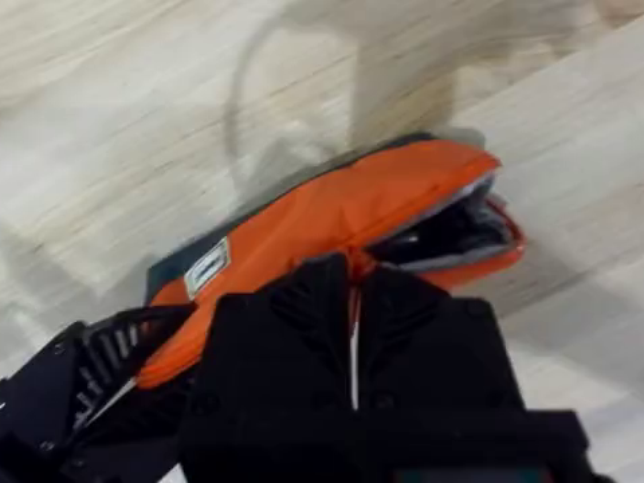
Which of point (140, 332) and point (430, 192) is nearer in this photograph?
point (430, 192)

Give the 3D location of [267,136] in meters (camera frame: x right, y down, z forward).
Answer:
(-0.034, -0.066, 0.310)

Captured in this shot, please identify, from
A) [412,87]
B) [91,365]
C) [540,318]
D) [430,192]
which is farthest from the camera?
[540,318]

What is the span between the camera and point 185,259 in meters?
0.32

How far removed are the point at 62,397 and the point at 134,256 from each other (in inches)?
4.63

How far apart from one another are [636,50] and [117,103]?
317mm

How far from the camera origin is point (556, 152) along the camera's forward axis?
0.30 metres

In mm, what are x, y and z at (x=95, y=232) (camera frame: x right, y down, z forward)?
(-150, -6, 337)

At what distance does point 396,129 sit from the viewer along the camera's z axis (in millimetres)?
302

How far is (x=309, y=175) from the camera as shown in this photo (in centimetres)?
31.4

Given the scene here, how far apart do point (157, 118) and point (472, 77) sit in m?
0.20

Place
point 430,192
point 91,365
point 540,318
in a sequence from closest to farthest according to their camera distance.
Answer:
point 430,192, point 91,365, point 540,318

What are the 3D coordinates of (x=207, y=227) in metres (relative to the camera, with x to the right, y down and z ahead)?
(-0.075, -0.009, 0.329)

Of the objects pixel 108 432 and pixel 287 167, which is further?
pixel 287 167

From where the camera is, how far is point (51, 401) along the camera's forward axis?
0.783ft

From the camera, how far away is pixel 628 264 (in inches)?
12.18

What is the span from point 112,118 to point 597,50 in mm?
300

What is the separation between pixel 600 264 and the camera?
12.25 inches

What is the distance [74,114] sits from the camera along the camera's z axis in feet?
1.04

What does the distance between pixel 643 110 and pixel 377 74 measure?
0.16 metres

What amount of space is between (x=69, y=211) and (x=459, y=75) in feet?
0.87

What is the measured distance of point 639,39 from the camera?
276 mm

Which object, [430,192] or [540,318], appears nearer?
[430,192]
